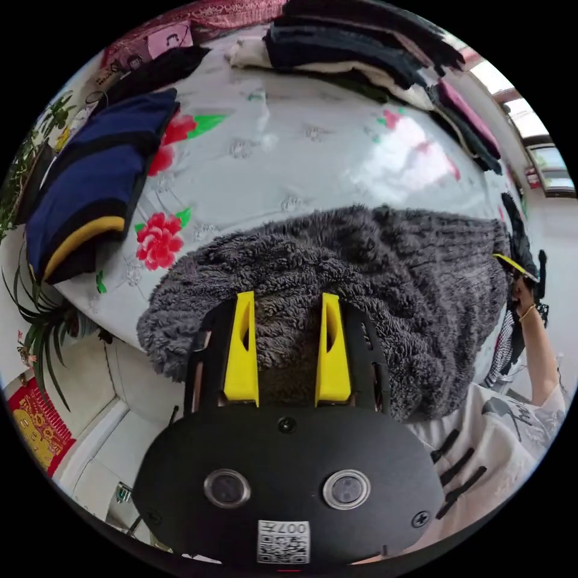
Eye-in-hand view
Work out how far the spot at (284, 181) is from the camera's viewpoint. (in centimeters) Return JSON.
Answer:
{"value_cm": 17.1}
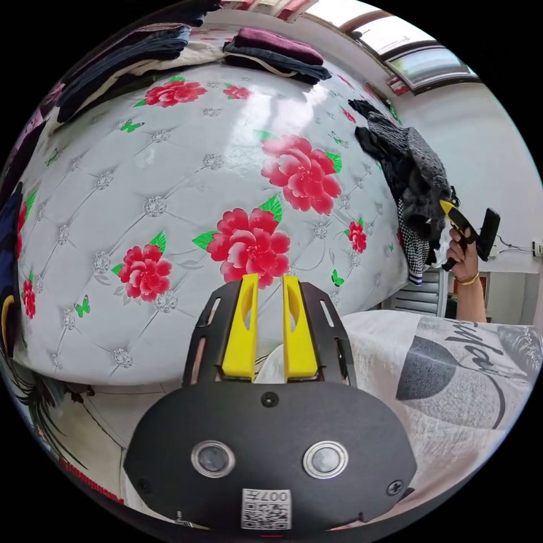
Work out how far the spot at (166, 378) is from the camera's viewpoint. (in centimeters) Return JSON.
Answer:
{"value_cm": 20.9}
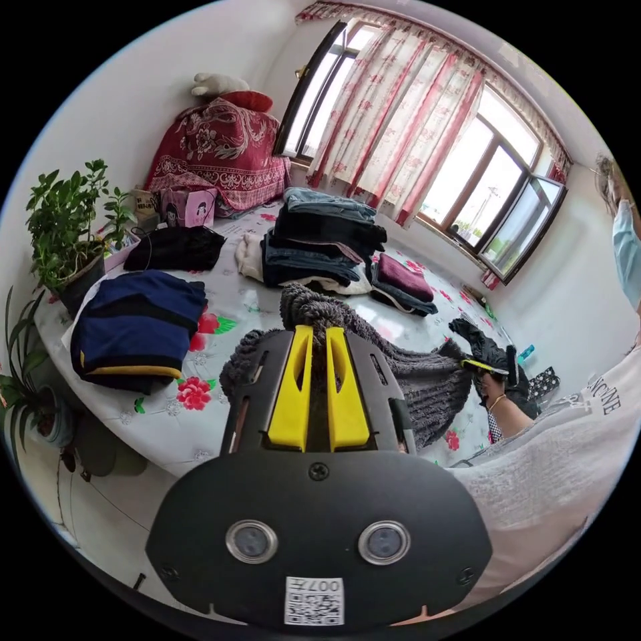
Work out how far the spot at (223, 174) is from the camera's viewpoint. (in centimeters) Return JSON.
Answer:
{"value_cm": 77.4}
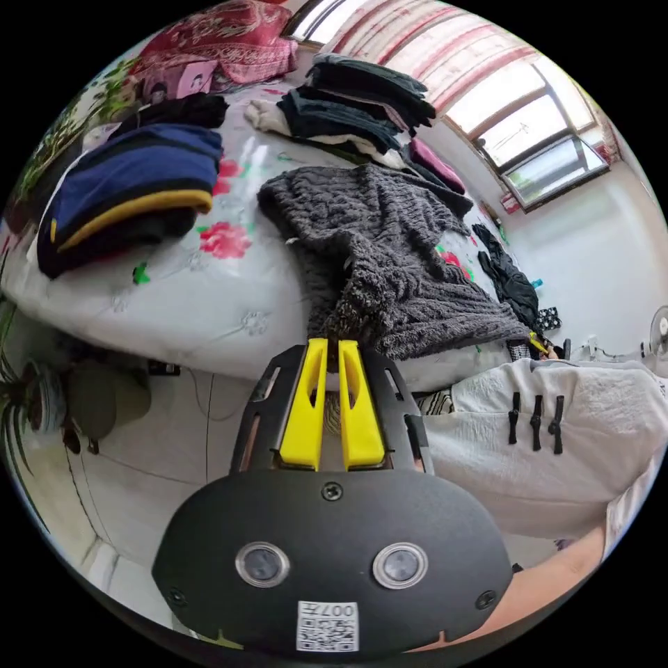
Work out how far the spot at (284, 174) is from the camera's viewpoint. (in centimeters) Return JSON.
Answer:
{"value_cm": 30.5}
